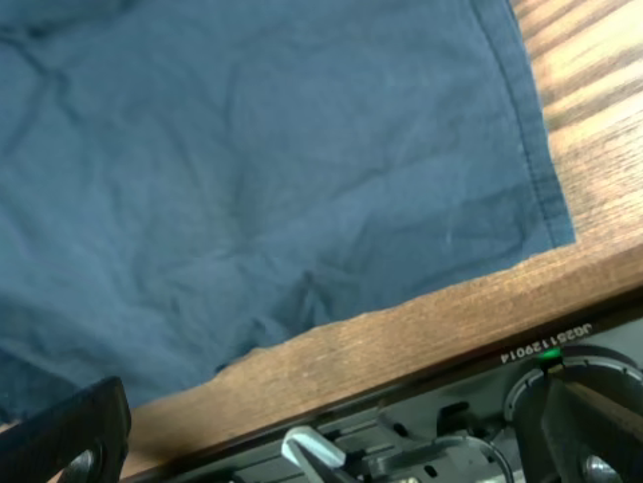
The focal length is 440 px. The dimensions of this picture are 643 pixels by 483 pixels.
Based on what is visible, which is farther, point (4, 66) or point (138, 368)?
point (138, 368)

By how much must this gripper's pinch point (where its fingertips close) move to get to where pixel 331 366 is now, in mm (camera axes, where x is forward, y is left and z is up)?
(175, -1, -43)

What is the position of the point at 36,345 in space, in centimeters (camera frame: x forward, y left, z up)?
(30.8, 19.5, -7.1)

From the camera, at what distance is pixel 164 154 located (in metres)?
0.23

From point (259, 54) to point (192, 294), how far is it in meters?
0.14

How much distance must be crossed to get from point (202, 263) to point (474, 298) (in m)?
0.15

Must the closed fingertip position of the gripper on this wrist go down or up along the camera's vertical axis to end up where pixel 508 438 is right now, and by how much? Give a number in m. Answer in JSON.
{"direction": "down", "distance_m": 0.070}

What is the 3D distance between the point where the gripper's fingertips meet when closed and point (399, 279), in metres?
0.14

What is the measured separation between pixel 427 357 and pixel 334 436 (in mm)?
79

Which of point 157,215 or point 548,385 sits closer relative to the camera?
point 548,385

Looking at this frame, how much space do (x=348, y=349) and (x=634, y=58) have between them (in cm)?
20.1

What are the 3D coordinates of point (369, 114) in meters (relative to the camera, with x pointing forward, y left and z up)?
(0.201, -0.022, 0.059)

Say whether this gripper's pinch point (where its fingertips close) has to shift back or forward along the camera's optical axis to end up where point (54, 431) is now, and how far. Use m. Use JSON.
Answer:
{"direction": "back", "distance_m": 0.022}

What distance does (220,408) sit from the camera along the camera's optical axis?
0.31 metres

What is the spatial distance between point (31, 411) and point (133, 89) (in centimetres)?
26.4

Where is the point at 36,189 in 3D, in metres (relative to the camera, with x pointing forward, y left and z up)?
(0.261, 0.165, 0.030)

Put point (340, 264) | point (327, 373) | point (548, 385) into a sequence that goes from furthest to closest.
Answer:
point (327, 373), point (340, 264), point (548, 385)

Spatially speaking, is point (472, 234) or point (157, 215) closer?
point (472, 234)

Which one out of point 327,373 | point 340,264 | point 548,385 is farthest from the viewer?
point 327,373

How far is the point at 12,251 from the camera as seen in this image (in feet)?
0.93

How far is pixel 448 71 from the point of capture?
185mm

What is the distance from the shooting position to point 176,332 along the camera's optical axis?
0.27 metres

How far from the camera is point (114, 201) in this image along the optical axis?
0.826ft

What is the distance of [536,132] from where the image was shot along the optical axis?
7.35 inches

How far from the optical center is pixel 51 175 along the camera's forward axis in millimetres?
254

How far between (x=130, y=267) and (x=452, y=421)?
204 mm

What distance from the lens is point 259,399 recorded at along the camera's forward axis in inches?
11.66
